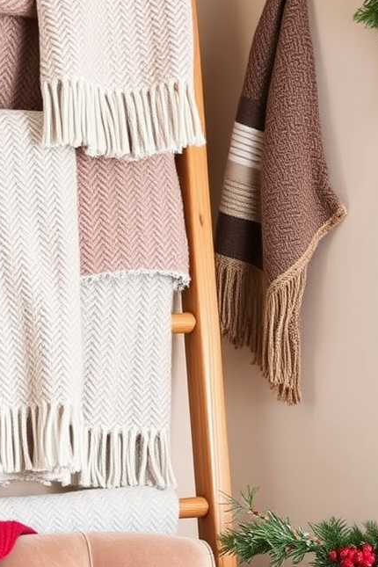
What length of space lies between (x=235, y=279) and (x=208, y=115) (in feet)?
1.25

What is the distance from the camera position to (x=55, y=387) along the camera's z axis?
1987 mm

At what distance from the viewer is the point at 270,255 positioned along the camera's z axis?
2.17 metres

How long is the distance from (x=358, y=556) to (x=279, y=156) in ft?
2.26

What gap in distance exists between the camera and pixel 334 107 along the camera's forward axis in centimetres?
218

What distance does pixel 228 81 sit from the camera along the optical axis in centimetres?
243

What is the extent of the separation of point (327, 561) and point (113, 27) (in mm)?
910

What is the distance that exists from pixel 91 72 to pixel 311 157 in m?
0.39

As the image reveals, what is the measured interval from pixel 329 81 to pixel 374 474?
653 millimetres

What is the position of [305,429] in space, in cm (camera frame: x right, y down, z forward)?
(20, 25, 225)

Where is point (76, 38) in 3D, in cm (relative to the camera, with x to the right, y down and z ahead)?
(-18, -38, 204)

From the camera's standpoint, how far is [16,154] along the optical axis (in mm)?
2027

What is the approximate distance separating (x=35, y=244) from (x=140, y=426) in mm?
354

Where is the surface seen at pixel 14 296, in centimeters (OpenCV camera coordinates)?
(-27, 2, 201)

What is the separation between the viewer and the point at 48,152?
6.72 ft

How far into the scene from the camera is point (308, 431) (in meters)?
2.24

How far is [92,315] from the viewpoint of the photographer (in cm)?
212

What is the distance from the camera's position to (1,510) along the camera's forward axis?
1991 mm
